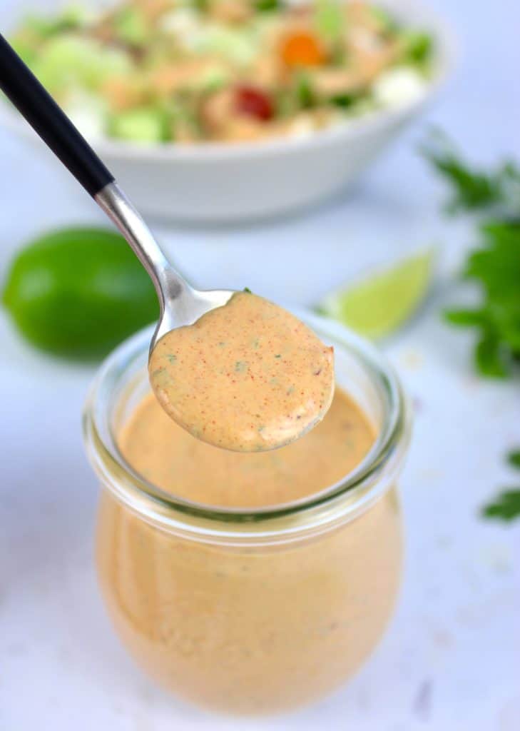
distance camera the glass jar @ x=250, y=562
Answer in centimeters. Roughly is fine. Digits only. 31
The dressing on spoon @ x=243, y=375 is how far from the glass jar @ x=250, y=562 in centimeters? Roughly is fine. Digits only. 4
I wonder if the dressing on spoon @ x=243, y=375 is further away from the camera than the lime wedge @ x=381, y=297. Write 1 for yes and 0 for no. 0
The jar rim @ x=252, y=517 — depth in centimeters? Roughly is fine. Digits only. 30
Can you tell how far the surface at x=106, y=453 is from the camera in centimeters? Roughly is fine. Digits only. 32
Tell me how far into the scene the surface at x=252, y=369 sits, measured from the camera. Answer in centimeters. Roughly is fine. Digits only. 31
